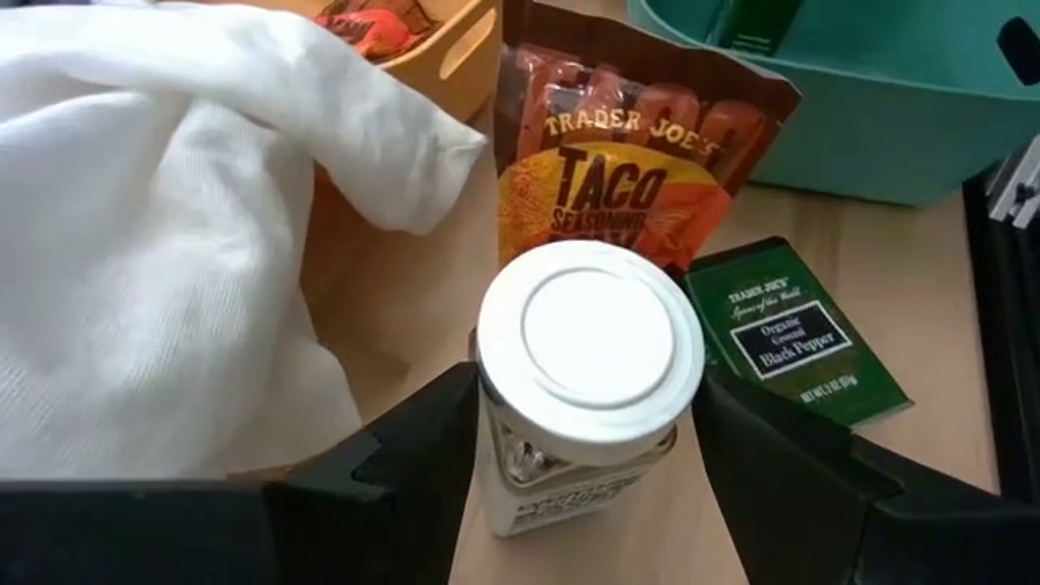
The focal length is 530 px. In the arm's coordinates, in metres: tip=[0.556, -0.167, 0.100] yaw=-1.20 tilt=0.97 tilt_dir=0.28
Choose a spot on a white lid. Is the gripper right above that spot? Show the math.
White lid: pixel (589, 340)
Where the gripper would land: (573, 388)
Error right in the image ≈ 0.001 m
Error up in the image ≈ 0.004 m
Image right, in the arm's axes = (cos(yaw), sin(yaw)) = (cos(-1.20), sin(-1.20)) = (0.362, -0.932)
Image up, in the arm's axes = (-sin(yaw), cos(yaw)) = (0.932, 0.362)
Move = error right * image right + error up * image up = 0.001 * (0.362, -0.932) + 0.004 * (0.932, 0.362) = (0.004, 0.001) m
Target = tip + move = (0.556, -0.167) + (0.004, 0.001) = (0.560, -0.166) m
Distance to move = sqrt(0.004^2 + 0.001^2) = 0.004 m
Lined up (within 0.02 m)? 0.004 < 0.02, so yes
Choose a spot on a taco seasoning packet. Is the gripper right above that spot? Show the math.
Taco seasoning packet: pixel (652, 155)
Where the gripper would land: (573, 388)
Error right in the image ≈ 0.027 m
Error up in the image ≈ 0.074 m
Image right, in the arm's axes = (cos(yaw), sin(yaw)) = (cos(-1.20), sin(-1.20)) = (0.362, -0.932)
Image up, in the arm's axes = (-sin(yaw), cos(yaw)) = (0.932, 0.362)
Move = error right * image right + error up * image up = 0.027 * (0.362, -0.932) + 0.074 * (0.932, 0.362) = (0.079, 0.002) m
Target = tip + move = (0.556, -0.167) + (0.079, 0.002) = (0.635, -0.165) m
Distance to move = sqrt(0.079^2 + 0.002^2) = 0.079 m
Lined up (within 0.02 m)? 0.079 >= 0.02, so no
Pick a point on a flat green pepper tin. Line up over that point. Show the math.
Flat green pepper tin: pixel (793, 332)
Where the gripper would land: (573, 388)
Error right in the image ≈ 0.100 m
Error up in the image ≈ 0.056 m
Image right, in the arm's axes = (cos(yaw), sin(yaw)) = (cos(-1.20), sin(-1.20)) = (0.362, -0.932)
Image up, in the arm's axes = (-sin(yaw), cos(yaw)) = (0.932, 0.362)
Move = error right * image right + error up * image up = 0.100 * (0.362, -0.932) + 0.056 * (0.932, 0.362) = (0.088, -0.073) m
Target = tip + move = (0.556, -0.167) + (0.088, -0.073) = (0.644, -0.240) m
Distance to move = sqrt(0.088^2 + (-0.073)^2) = 0.114 m
Already lined up (within 0.02 m)? 0.114 >= 0.02, so no
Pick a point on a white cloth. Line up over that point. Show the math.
White cloth: pixel (163, 228)
Where the gripper would land: (573, 388)
Error right in the image ≈ -0.081 m
Error up in the image ≈ 0.020 m
Image right, in the arm's axes = (cos(yaw), sin(yaw)) = (cos(-1.20), sin(-1.20)) = (0.362, -0.932)
Image up, in the arm's axes = (-sin(yaw), cos(yaw)) = (0.932, 0.362)
Move = error right * image right + error up * image up = -0.081 * (0.362, -0.932) + 0.020 * (0.932, 0.362) = (-0.011, 0.083) m
Target = tip + move = (0.556, -0.167) + (-0.011, 0.083) = (0.545, -0.084) m
Distance to move = sqrt((-0.011)^2 + 0.083^2) = 0.084 m
Already lined up (within 0.02 m)? 0.084 >= 0.02, so no
